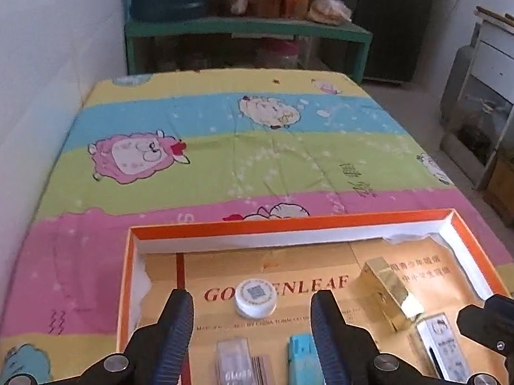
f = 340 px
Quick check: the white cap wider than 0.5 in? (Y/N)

Y

